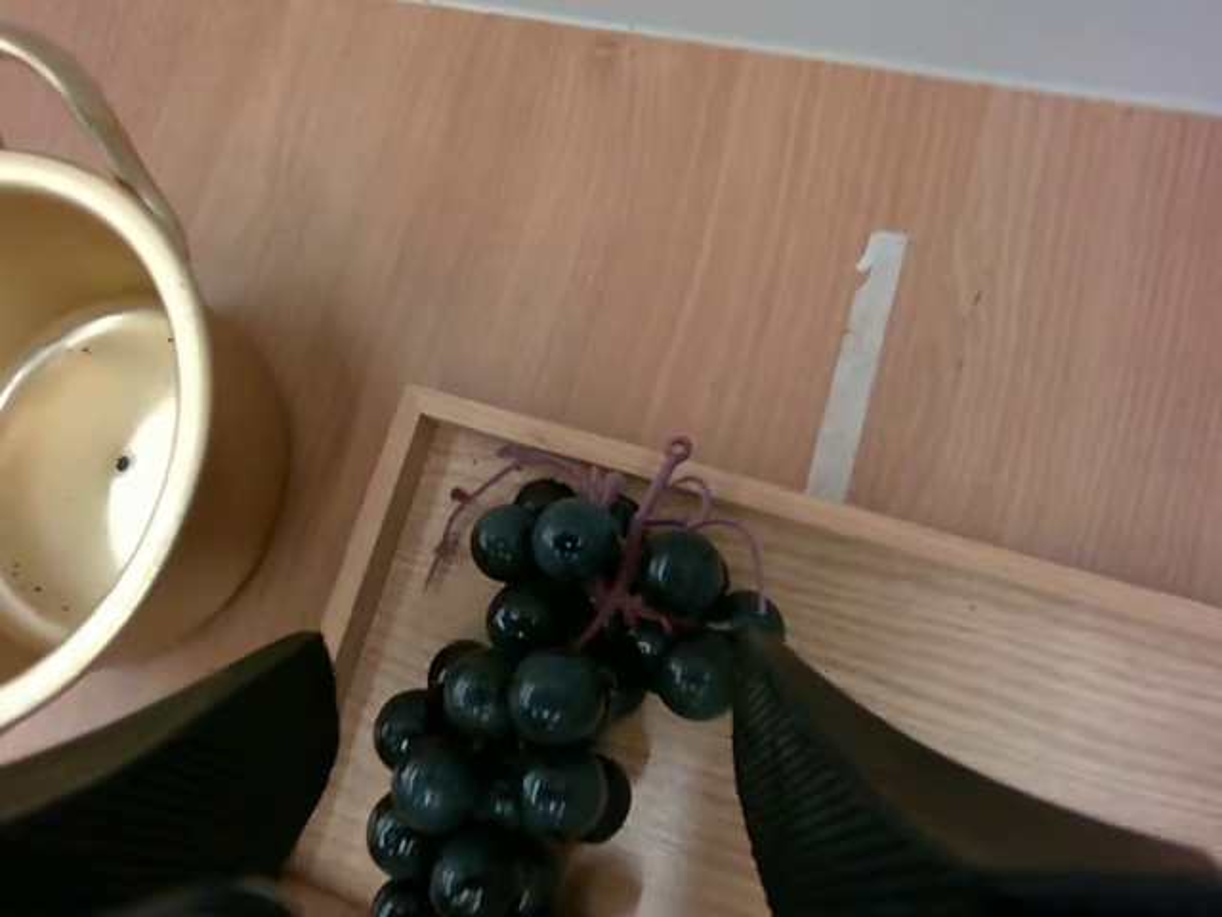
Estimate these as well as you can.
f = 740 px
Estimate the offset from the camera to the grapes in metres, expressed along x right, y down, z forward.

(-0.011, 0.045, 0.163)

